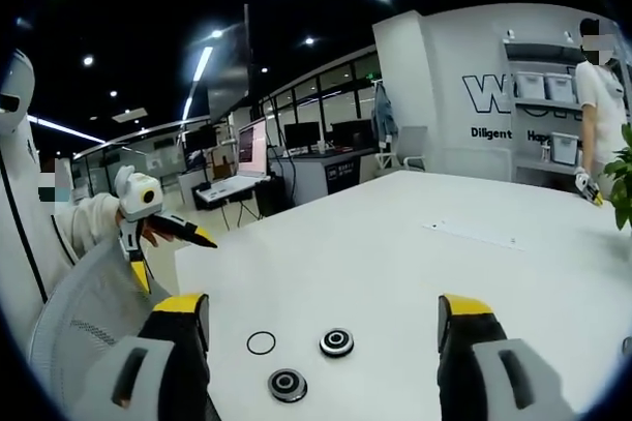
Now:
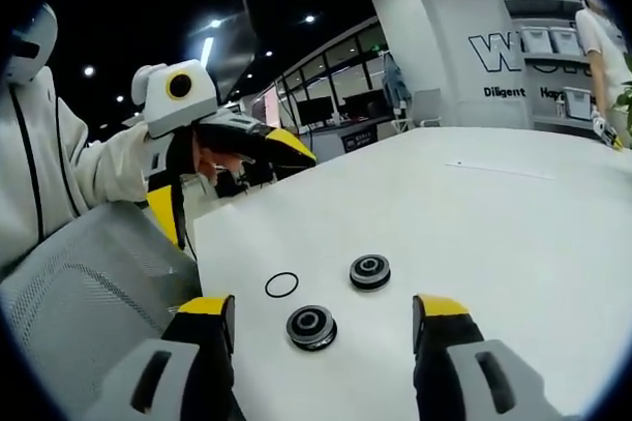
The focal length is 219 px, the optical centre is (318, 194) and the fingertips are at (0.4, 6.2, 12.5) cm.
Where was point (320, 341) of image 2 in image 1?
[296, 396]
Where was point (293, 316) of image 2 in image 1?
[272, 376]
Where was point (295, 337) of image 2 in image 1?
[274, 392]
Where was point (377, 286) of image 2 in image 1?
[342, 355]
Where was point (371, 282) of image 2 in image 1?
[338, 353]
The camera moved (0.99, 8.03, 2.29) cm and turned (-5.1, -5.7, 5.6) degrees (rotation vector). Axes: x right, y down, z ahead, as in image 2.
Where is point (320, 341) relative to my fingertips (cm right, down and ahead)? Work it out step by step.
Same point in image 1: (296, 396)
Lens distortion: too large to triangulate
Depth: about 15.1 cm
Right of the camera: about 0.2 cm
Down from the camera: about 12.1 cm
Offset = (right, down, depth) - fingertips = (0.2, 12.1, 15.1) - (0.4, 6.2, 12.5) = (-0.2, 5.9, 2.6) cm
Is that point where the fingertips would close? no
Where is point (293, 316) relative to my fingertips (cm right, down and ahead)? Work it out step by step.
Same point in image 1: (272, 376)
Lens distortion: too large to triangulate
Depth: about 17.7 cm
Right of the camera: about -2.3 cm
Down from the camera: about 11.0 cm
Offset = (right, down, depth) - fingertips = (-2.3, 11.0, 17.7) - (0.4, 6.2, 12.5) = (-2.7, 4.8, 5.2) cm
Is that point where the fingertips would close? no
